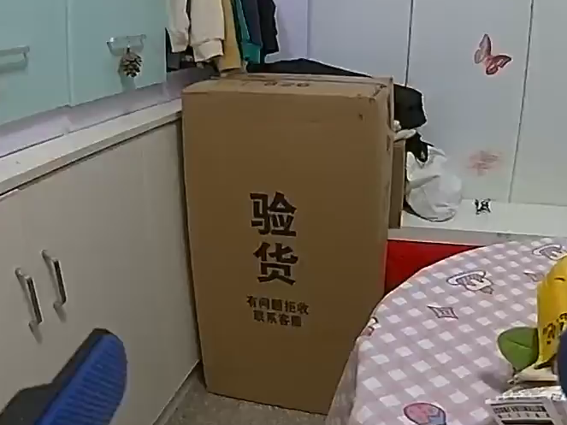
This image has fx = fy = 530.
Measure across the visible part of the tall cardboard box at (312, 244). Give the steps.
Physical size ≈ 45.9 cm
Endpoints: (190, 244), (386, 244)
Size in the image = 386 − 190 = 196 px
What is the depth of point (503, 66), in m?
1.653
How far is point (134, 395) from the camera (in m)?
1.025
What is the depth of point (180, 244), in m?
1.222
